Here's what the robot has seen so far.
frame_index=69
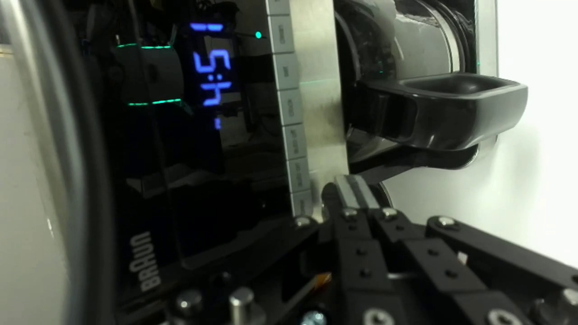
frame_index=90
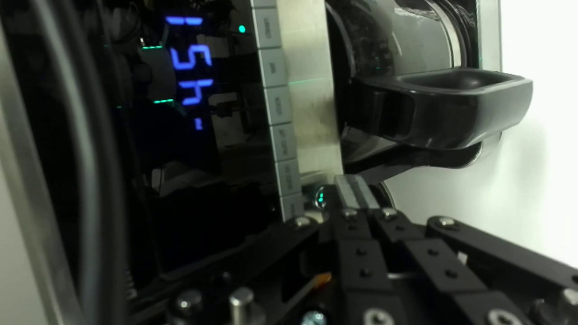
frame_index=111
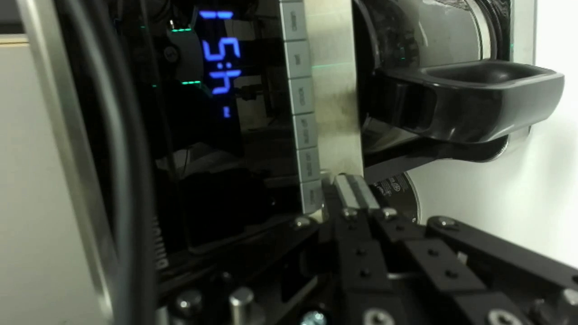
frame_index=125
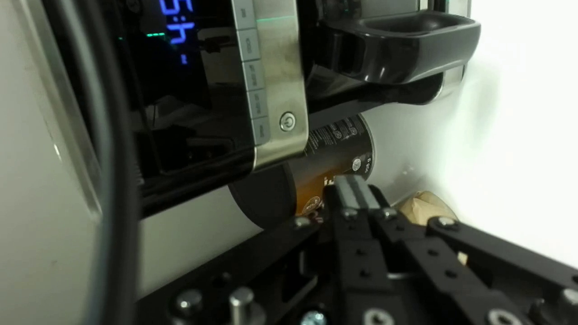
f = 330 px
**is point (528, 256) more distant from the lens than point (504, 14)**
No.

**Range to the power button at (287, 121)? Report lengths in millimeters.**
About 213 mm.

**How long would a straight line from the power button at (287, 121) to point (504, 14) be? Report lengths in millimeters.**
About 253 mm.

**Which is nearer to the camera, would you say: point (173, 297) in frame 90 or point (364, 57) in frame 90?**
Point (173, 297) in frame 90.

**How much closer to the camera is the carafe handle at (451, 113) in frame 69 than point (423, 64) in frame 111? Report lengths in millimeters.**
48 mm.

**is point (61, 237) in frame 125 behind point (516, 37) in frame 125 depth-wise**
Yes.

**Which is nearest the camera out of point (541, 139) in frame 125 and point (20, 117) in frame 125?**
Point (541, 139) in frame 125.

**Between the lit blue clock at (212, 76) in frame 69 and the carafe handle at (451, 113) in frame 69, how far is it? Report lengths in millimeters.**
About 132 mm.

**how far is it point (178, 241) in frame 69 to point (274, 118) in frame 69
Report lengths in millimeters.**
About 70 mm.

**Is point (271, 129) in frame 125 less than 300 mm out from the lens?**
Yes.

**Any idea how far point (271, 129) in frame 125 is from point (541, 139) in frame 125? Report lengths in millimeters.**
About 280 mm.

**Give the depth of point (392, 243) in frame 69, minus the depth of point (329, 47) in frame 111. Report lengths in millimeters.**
-58 mm.

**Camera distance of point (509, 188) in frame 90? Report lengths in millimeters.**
About 329 mm.

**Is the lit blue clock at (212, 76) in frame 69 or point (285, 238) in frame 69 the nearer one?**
Point (285, 238) in frame 69.

